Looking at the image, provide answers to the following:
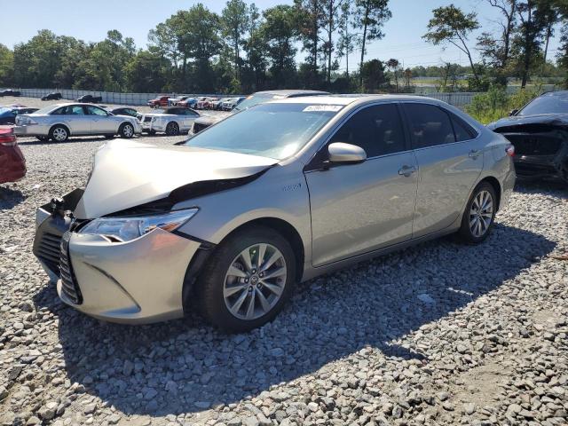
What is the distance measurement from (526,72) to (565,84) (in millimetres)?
13132

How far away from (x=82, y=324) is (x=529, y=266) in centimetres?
417

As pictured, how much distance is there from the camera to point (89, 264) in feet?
8.92

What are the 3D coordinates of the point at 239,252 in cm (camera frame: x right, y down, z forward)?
(-30, 26, 295)

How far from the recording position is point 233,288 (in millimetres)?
2998

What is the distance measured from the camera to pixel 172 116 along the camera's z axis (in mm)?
20859

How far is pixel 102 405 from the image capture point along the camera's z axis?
245 centimetres

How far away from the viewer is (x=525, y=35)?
125 ft

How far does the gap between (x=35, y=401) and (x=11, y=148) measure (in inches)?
230

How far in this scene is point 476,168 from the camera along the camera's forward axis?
15.5 ft

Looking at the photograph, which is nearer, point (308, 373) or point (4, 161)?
point (308, 373)

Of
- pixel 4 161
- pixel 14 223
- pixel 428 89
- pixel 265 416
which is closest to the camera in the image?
pixel 265 416

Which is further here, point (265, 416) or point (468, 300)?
point (468, 300)

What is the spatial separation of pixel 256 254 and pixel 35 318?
5.85 feet

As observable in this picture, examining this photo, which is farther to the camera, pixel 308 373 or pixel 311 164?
pixel 311 164

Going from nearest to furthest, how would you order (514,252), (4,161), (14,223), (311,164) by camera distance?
(311,164)
(514,252)
(14,223)
(4,161)

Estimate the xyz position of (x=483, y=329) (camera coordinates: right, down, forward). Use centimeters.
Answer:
(147, 86, 328)

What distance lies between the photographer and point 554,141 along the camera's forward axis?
727cm

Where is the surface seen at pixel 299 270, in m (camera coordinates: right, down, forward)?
(0.12, 0.44, 3.41)

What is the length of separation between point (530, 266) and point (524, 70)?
134 ft

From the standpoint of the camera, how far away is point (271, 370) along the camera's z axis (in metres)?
2.76

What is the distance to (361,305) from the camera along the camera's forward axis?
3604 millimetres

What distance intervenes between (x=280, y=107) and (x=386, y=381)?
2.59 m
